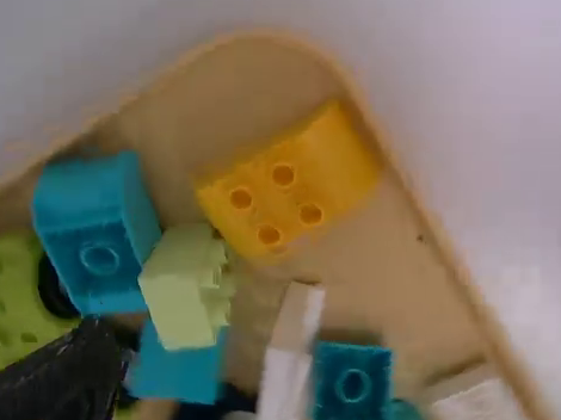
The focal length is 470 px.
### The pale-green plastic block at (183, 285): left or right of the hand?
Left.

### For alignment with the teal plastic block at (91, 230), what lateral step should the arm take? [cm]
Left by 8.6cm.

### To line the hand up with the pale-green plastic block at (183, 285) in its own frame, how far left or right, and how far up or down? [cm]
Left by 5.3cm, down by 3.0cm.

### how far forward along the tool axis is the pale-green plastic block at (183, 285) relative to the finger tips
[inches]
~2.2in.

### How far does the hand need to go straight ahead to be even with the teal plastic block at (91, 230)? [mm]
~64mm.

